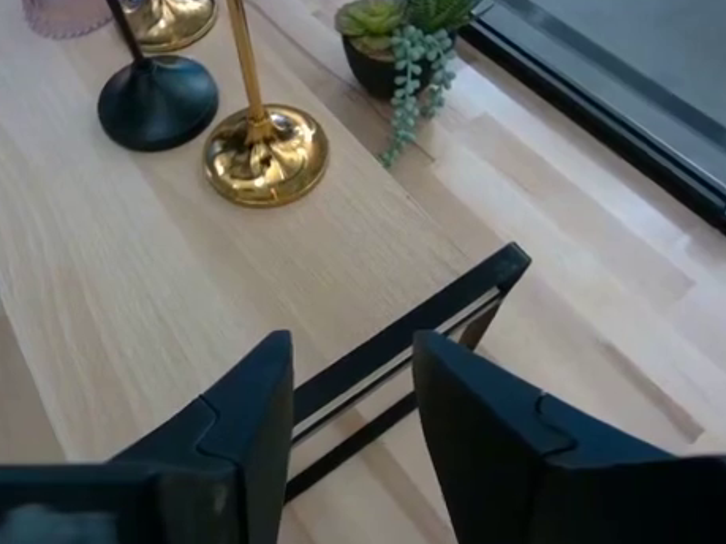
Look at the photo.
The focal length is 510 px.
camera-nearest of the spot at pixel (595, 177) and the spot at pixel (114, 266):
The spot at pixel (114, 266)
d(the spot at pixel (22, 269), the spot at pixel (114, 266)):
4.7 centimeters
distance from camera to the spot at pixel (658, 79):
168.2 centimeters
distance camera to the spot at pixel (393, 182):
26.5 centimeters
